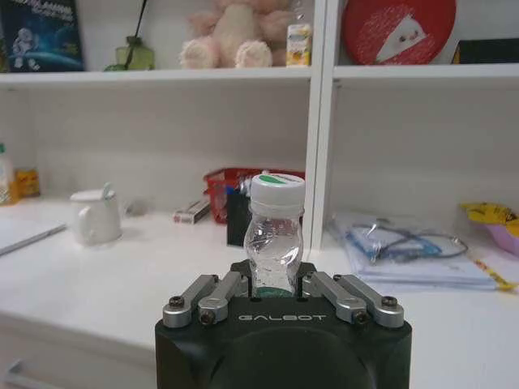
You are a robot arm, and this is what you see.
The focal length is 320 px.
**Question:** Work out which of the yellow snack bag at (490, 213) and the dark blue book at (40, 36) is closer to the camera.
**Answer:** yellow snack bag

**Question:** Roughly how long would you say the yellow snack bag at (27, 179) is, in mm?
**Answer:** 86

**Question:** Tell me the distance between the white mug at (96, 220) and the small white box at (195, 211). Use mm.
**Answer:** 233

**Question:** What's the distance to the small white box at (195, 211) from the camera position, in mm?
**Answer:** 789

